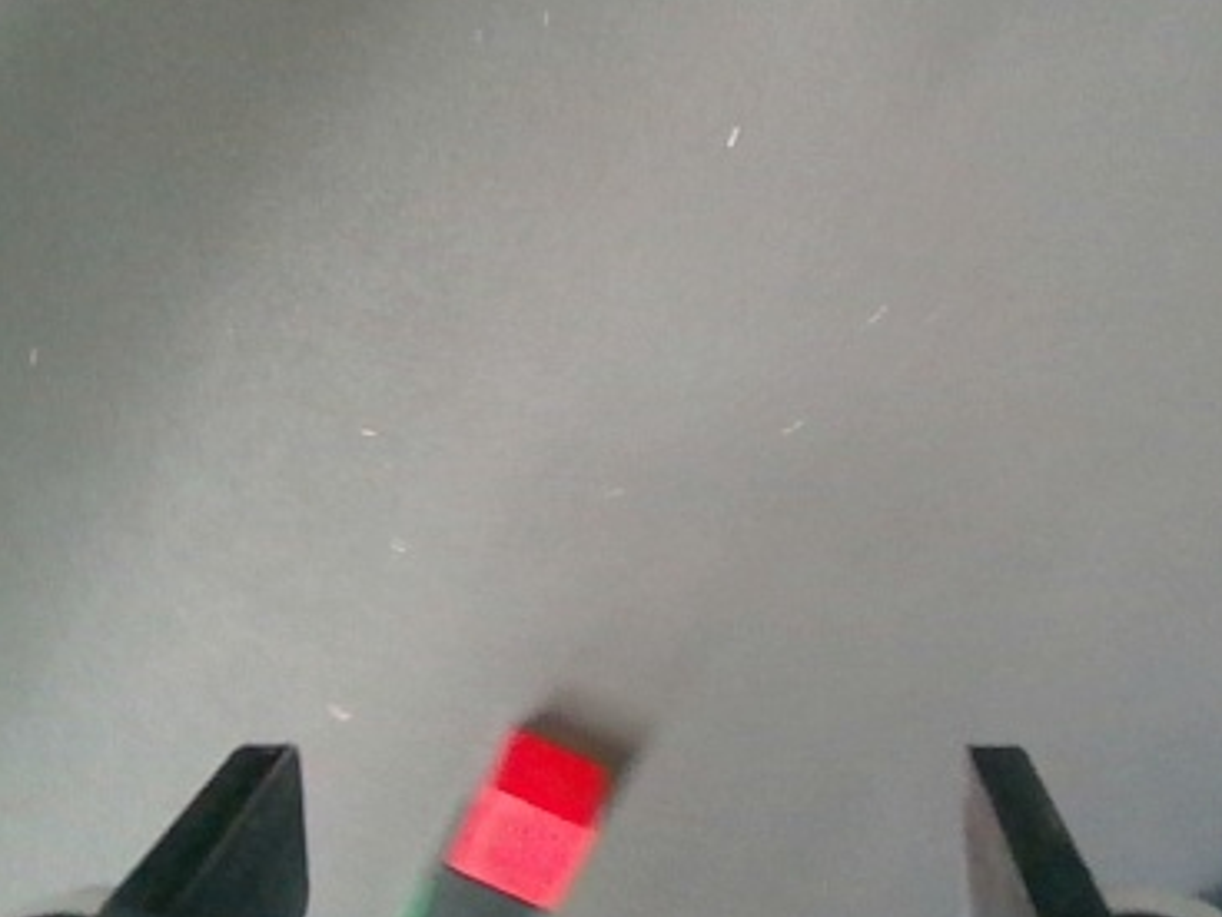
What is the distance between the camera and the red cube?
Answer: roughly 41.1 centimetres
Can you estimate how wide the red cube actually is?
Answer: roughly 3.9 centimetres
